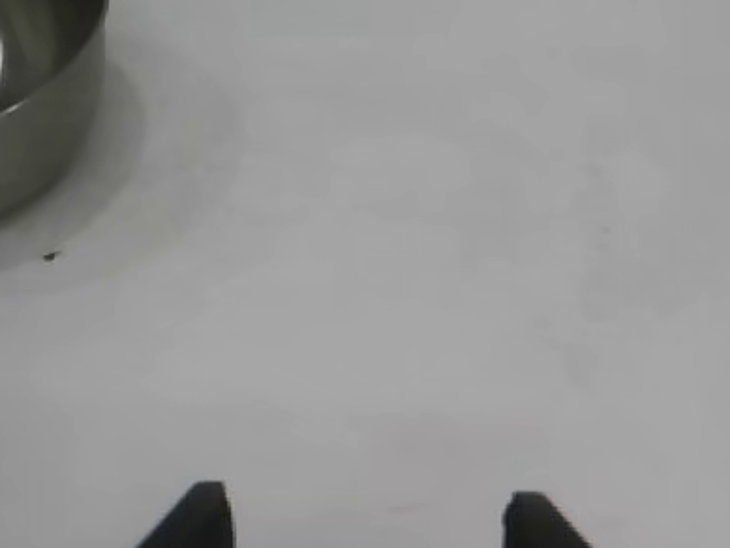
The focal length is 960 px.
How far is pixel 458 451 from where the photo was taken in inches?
14.32

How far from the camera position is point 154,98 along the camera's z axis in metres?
0.506

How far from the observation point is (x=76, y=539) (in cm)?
34.4

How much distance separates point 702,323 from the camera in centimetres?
40.0

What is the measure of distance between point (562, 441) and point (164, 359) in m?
0.163

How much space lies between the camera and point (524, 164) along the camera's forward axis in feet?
1.530

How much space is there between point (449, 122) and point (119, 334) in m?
0.196

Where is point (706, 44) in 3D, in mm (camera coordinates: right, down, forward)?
(185, -124, 526)

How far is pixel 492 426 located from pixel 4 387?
0.639 ft

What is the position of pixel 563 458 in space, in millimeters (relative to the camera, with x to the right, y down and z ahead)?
(75, 70, 361)

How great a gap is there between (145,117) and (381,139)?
122mm

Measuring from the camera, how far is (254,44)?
1.759 ft

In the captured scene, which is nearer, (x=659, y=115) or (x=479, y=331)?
(x=479, y=331)

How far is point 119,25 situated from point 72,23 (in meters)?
0.087

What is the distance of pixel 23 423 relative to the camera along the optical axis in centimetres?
37.6

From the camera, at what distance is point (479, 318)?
40.4 cm

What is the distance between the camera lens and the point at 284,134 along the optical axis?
0.485m

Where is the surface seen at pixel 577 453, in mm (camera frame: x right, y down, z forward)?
(80, 68, 363)

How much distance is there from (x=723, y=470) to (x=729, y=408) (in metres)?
0.028

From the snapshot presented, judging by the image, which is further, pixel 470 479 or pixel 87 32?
pixel 87 32
